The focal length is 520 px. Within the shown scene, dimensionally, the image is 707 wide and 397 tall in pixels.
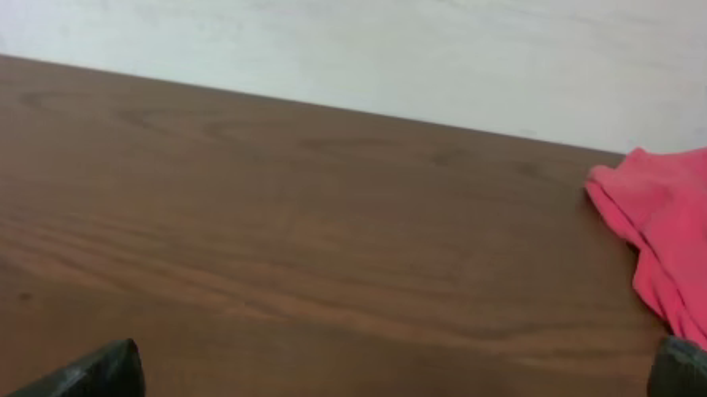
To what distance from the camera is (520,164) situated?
1.744 ft

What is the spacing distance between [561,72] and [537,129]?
0.071 m

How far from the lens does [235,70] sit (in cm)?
62.1

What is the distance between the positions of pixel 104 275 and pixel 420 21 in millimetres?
392

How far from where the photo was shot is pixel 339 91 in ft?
1.995

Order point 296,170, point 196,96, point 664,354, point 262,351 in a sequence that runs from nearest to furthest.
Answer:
point 664,354 → point 262,351 → point 296,170 → point 196,96

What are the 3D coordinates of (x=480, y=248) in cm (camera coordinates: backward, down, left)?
(-40.4, 4.0, -10.2)

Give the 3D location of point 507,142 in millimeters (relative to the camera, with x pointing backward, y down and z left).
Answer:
(-576, -64, -176)

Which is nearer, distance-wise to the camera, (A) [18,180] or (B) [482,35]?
(A) [18,180]

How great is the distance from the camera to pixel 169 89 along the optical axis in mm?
614

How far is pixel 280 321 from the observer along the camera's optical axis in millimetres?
325

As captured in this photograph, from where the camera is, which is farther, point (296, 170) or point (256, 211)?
point (296, 170)

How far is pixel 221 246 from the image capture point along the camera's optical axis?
0.379 meters

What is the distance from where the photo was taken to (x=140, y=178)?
44.8 cm

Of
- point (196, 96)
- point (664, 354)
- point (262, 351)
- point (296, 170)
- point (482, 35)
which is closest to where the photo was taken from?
point (664, 354)

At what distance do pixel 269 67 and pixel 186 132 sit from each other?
0.139 metres

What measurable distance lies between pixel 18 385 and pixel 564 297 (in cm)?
33.5

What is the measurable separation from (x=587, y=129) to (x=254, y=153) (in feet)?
1.222

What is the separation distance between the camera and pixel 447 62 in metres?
0.567

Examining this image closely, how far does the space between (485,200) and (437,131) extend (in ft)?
0.479

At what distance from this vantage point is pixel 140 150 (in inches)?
19.16

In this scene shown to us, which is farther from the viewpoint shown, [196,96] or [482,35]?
[196,96]

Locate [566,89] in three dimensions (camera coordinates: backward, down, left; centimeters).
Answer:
(-55.6, -12.2, -23.8)
